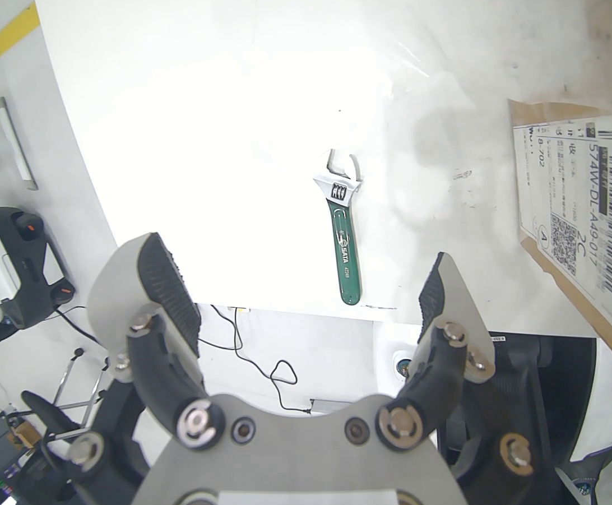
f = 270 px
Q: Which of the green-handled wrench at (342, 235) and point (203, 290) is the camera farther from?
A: point (203, 290)
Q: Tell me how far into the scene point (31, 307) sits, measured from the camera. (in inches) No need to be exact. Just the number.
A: 56
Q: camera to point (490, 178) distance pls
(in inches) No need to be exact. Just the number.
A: 8
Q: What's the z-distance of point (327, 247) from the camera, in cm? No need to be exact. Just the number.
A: 27
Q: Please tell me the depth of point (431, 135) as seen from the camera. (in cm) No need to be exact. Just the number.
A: 20
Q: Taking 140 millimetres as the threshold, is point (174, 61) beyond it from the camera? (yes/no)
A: yes
